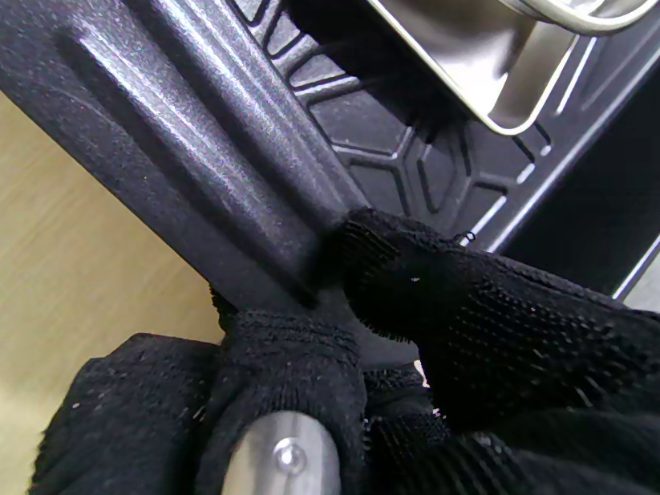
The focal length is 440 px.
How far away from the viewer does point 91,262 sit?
301mm

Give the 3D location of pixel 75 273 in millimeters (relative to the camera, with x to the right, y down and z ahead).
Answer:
(-167, 17, 298)

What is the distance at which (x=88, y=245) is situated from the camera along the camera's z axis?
0.973ft

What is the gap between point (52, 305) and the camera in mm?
297

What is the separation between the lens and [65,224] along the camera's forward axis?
0.28 meters

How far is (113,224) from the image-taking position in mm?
300

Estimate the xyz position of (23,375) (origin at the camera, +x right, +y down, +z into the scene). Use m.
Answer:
(-0.204, 0.086, 0.303)

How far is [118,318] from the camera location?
0.33m

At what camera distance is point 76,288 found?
30.2cm

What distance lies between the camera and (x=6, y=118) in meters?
0.24

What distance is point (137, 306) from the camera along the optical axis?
333mm
